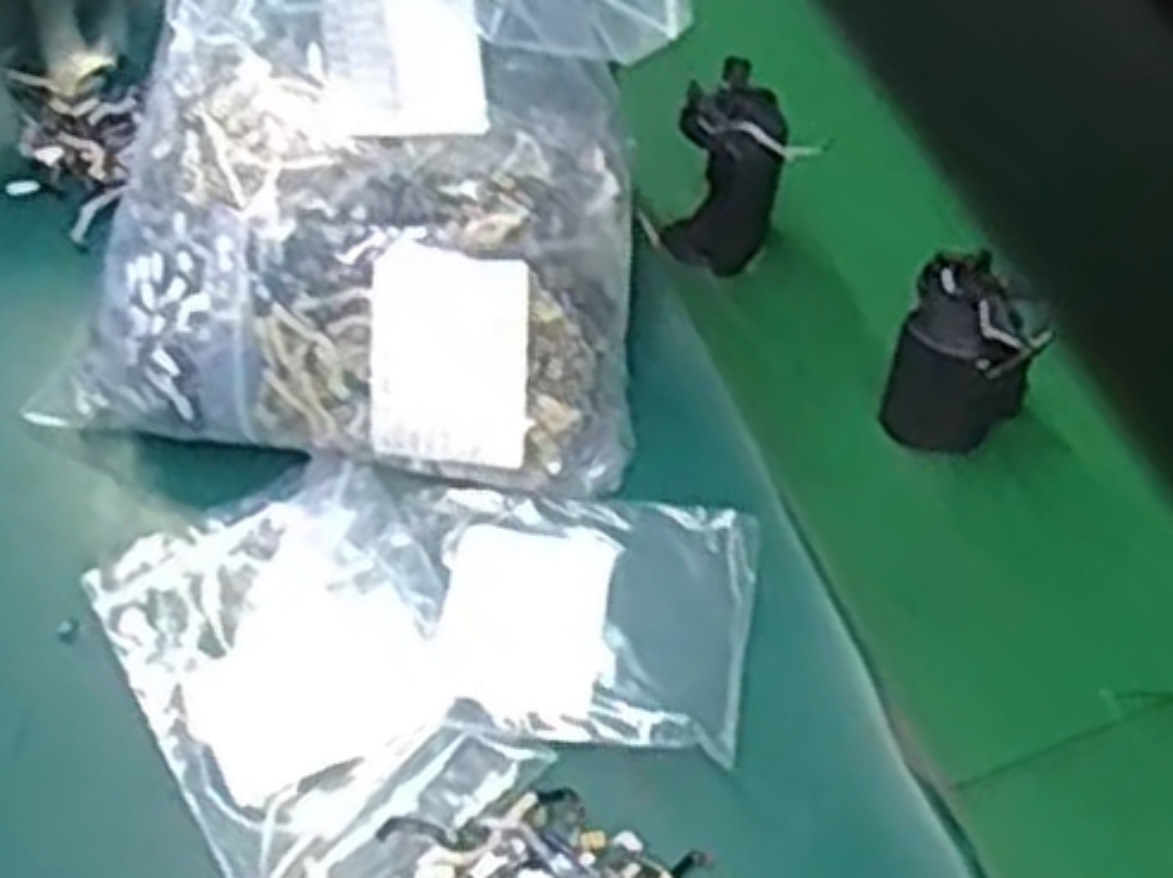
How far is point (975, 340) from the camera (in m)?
0.572
